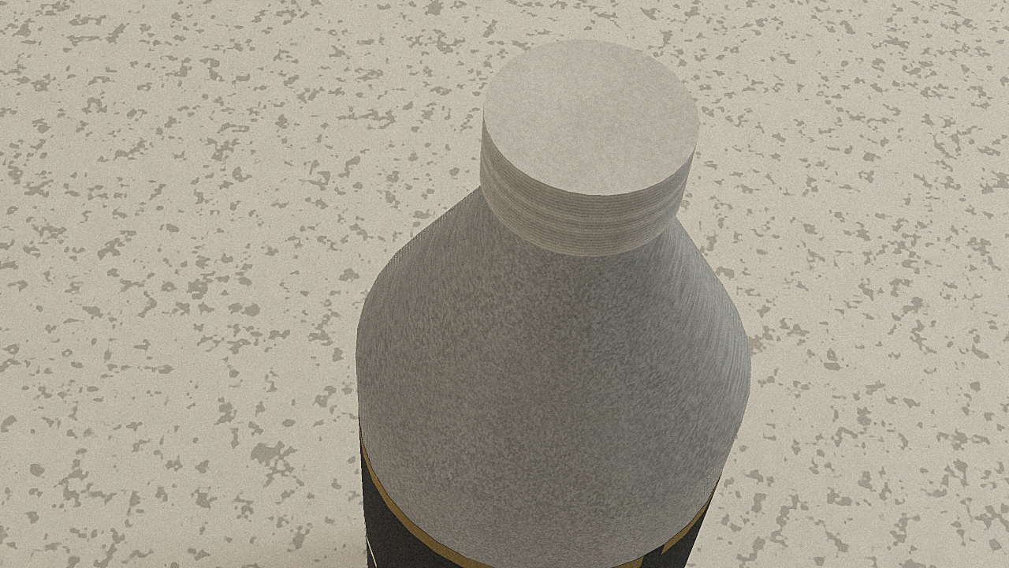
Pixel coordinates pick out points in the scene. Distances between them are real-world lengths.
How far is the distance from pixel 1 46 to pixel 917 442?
326 mm

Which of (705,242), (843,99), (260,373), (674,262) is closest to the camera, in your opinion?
(674,262)

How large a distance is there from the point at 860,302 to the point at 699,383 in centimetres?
21.0

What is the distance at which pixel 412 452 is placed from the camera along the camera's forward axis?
207 millimetres

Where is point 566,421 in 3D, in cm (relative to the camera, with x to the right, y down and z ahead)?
(0.9, 2.1, 19.6)

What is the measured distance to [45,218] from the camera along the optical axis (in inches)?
15.73

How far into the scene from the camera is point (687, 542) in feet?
0.78

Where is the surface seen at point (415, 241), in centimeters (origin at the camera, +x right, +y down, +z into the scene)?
(-1.5, -0.7, 22.2)

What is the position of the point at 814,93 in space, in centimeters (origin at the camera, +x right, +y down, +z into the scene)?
(10.9, -6.7, 45.4)

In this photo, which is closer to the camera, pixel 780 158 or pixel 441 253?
pixel 441 253

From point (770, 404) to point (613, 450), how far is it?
18.6cm

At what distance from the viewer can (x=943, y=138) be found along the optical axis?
0.45 m

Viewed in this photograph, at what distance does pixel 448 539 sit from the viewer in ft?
0.71

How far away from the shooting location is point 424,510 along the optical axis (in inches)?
8.47

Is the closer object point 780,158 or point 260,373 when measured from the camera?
point 260,373

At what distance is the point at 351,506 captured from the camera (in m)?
0.35

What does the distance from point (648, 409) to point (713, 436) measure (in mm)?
17

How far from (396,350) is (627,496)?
0.04 m

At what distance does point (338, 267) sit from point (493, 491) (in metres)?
0.20

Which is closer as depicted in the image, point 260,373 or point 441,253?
point 441,253

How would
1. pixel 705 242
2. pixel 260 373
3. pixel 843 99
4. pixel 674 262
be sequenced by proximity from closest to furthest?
1. pixel 674 262
2. pixel 260 373
3. pixel 705 242
4. pixel 843 99

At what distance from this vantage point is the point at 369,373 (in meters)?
0.21

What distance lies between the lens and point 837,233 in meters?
0.42
